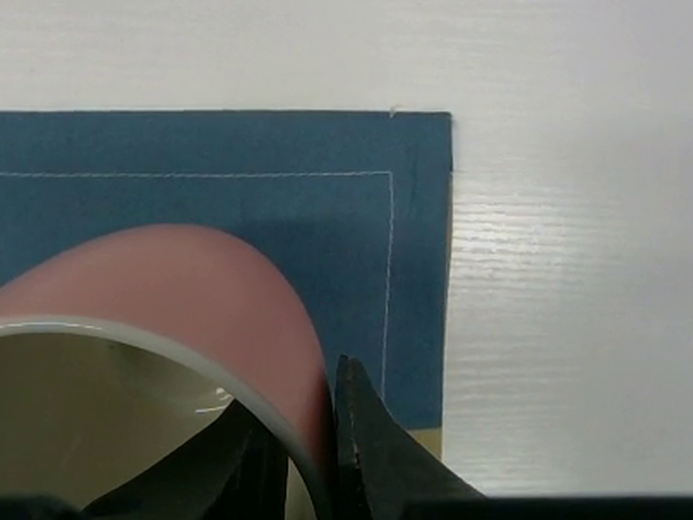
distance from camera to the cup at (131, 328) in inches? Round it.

4

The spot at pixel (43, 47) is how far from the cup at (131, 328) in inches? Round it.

7

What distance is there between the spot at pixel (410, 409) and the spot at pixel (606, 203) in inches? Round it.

4

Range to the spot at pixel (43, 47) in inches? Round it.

9

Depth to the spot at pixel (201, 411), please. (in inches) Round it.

8

